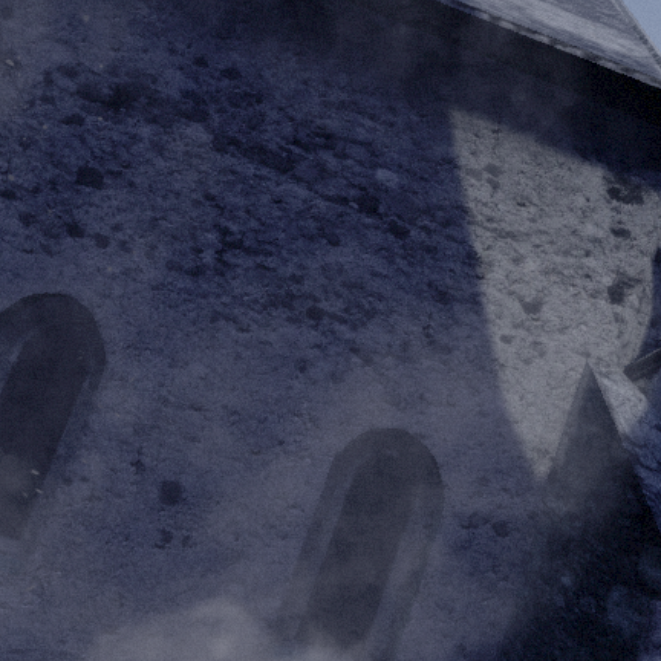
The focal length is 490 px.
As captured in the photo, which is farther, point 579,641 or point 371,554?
point 371,554

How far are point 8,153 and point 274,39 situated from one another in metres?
2.33

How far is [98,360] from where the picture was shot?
4229 mm

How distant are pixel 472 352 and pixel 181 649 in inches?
127

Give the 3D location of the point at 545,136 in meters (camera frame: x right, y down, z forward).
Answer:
(1.85, -1.66, 4.04)

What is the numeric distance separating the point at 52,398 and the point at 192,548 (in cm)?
167

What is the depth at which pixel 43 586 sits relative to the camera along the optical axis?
3937mm

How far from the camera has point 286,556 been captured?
12.8 feet

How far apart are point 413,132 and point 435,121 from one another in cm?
21

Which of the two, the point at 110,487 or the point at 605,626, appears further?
the point at 110,487

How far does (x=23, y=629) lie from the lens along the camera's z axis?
3923mm

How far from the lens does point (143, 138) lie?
413 centimetres

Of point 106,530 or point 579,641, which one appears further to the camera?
point 106,530

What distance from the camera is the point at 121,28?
13.7 ft

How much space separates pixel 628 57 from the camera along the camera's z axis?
15.6 feet

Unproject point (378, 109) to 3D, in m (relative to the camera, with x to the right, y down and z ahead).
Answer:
(0.42, -1.86, 4.09)

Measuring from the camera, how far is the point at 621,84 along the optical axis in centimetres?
354

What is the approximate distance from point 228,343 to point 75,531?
6.01 ft

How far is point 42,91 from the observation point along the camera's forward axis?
13.7ft

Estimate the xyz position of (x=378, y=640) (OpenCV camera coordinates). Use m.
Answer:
(0.42, 2.56, 4.04)

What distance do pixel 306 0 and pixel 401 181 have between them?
174cm
